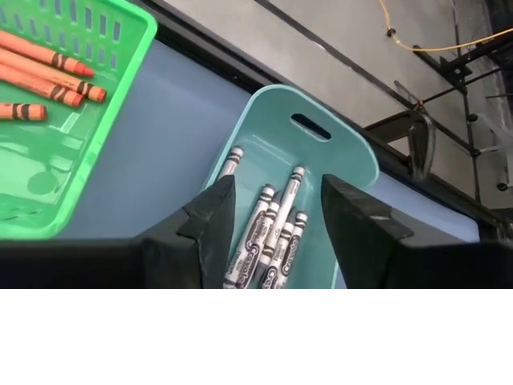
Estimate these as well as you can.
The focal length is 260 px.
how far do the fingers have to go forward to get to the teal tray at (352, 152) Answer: 73 mm
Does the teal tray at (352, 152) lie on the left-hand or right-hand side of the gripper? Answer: right
